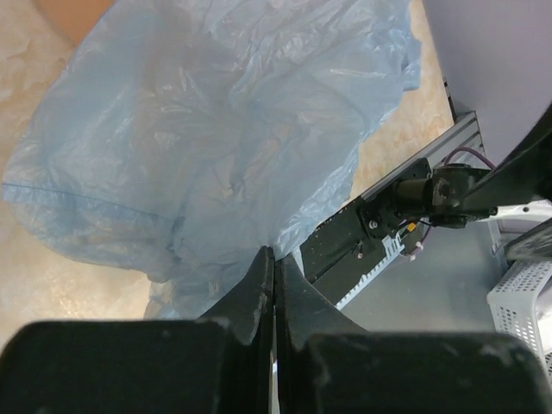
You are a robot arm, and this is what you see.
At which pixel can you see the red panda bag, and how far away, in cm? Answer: The camera can't see the red panda bag from here.
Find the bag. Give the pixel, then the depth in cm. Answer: 197,128, 16.5 centimetres
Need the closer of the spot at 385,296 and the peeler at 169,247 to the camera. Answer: I can't find the peeler in this picture.
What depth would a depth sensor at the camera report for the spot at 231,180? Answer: Approx. 15.6 centimetres
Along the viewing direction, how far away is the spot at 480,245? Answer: Approx. 79.4 centimetres
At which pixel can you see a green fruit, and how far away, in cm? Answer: I can't spot any green fruit.
